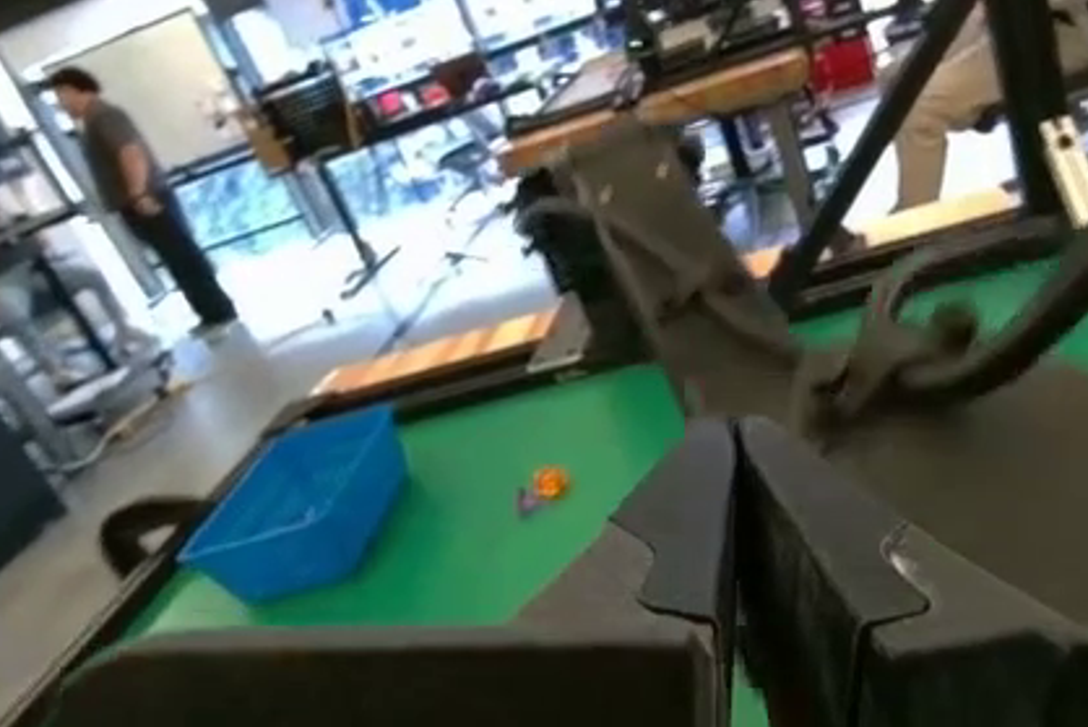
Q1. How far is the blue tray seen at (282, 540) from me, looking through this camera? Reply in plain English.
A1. Relative to the camera, the blue tray seen at (282, 540) sits at a depth of 55.6 cm.

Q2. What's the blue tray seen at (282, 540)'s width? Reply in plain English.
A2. The breadth of the blue tray seen at (282, 540) is about 16.3 cm.

